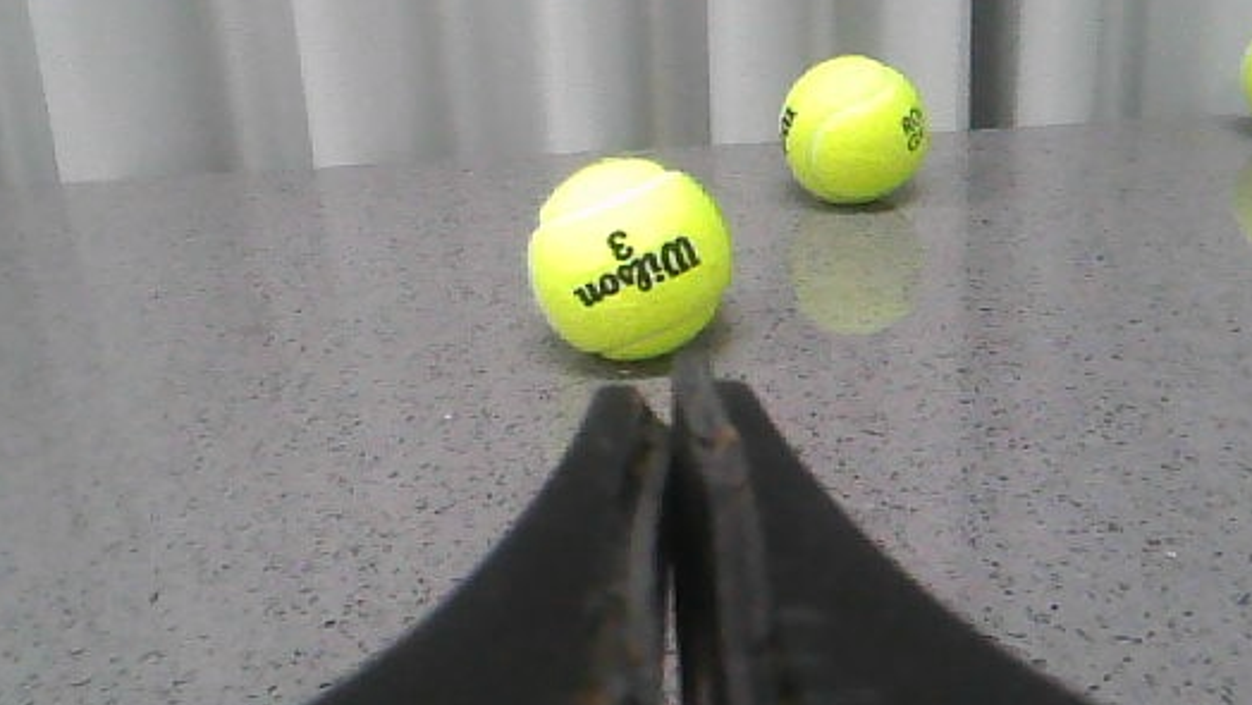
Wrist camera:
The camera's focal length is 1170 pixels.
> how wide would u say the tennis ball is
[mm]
~66 mm
